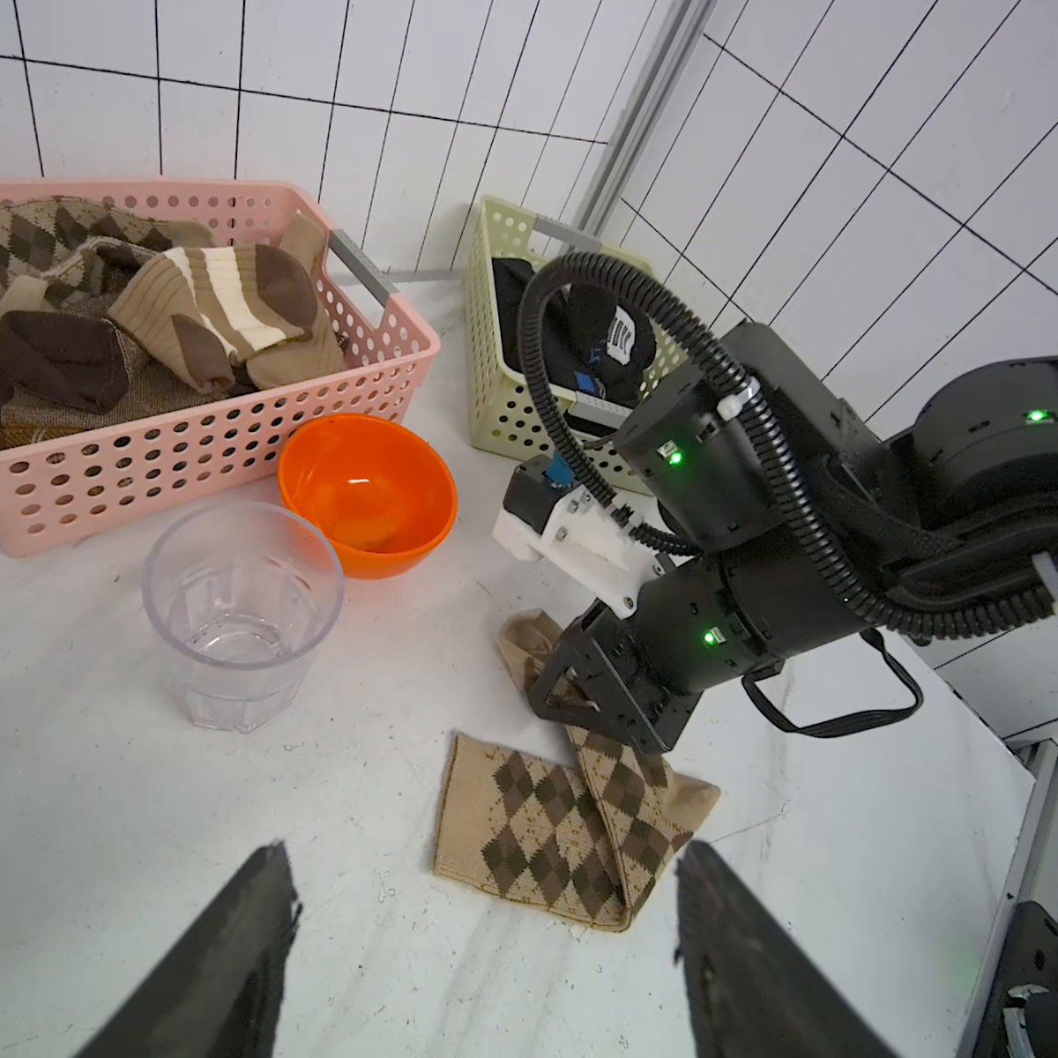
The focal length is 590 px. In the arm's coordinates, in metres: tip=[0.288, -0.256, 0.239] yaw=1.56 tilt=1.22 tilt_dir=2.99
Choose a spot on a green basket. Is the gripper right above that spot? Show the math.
Green basket: pixel (507, 431)
Going straight down, the gripper lands at: (272, 1006)
Offset right in the image: about 0.113 m
Offset up in the image: about 0.358 m
Image right, in the arm's axes = (cos(yaw), sin(yaw)) = (cos(1.56), sin(1.56)) = (0.011, 1.000)
Image up, in the arm's axes = (-sin(yaw), cos(yaw)) = (-1.000, 0.011)
Move = offset right * image right + offset up * image up = 0.113 * (0.011, 1.000) + 0.358 * (-1.000, 0.011) = (-0.357, 0.117) m
Goal = tip + move = (0.288, -0.256) + (-0.357, 0.117) = (-0.069, -0.139) m
Distance to move = sqrt((-0.357)^2 + 0.117^2) = 0.376 m
Lined up (within 0.02 m)? 0.376 >= 0.02, so no
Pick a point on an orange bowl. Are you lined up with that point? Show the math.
Orange bowl: pixel (366, 482)
Going straight down, the gripper lands at: (272, 1006)
Offset right in the image: about 0.005 m
Offset up in the image: about 0.269 m
Image right, in the arm's axes = (cos(yaw), sin(yaw)) = (cos(1.56), sin(1.56)) = (0.011, 1.000)
Image up, in the arm's axes = (-sin(yaw), cos(yaw)) = (-1.000, 0.011)
Move = offset right * image right + offset up * image up = 0.005 * (0.011, 1.000) + 0.269 * (-1.000, 0.011) = (-0.269, 0.008) m
Goal = tip + move = (0.288, -0.256) + (-0.269, 0.008) = (0.019, -0.248) m
Distance to move = sqrt((-0.269)^2 + 0.008^2) = 0.269 m
Lined up (within 0.02 m)? 0.269 >= 0.02, so no
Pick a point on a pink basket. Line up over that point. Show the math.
Pink basket: pixel (60, 490)
Going straight down, the gripper lands at: (272, 1006)
Offset right in the image: about -0.151 m
Offset up in the image: about 0.188 m
Image right, in the arm's axes = (cos(yaw), sin(yaw)) = (cos(1.56), sin(1.56)) = (0.011, 1.000)
Image up, in the arm's axes = (-sin(yaw), cos(yaw)) = (-1.000, 0.011)
Move = offset right * image right + offset up * image up = -0.151 * (0.011, 1.000) + 0.188 * (-1.000, 0.011) = (-0.190, -0.149) m
Goal = tip + move = (0.288, -0.256) + (-0.190, -0.149) = (0.098, -0.405) m
Distance to move = sqrt((-0.190)^2 + (-0.149)^2) = 0.241 m
Lined up before the move (within 0.02 m)? 0.241 >= 0.02, so no
